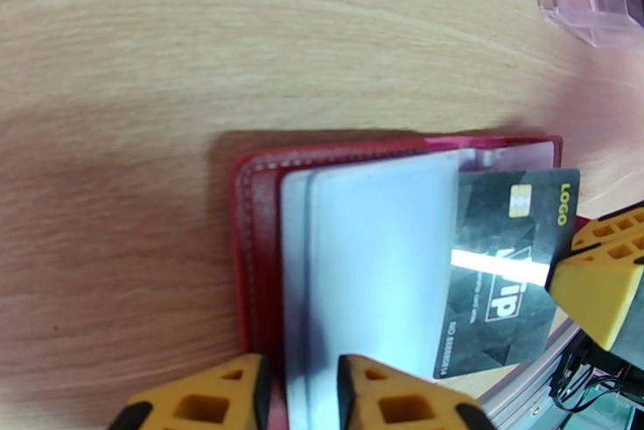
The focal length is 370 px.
Question: Poking the black VIP card at (516, 217) so it moves away from the image's vertical centre line: left or right side?
Answer: Left

Question: Cutting the print down the middle and keeping only the right piece, would you still have most of the black VIP card at (516, 217)?
Answer: Yes

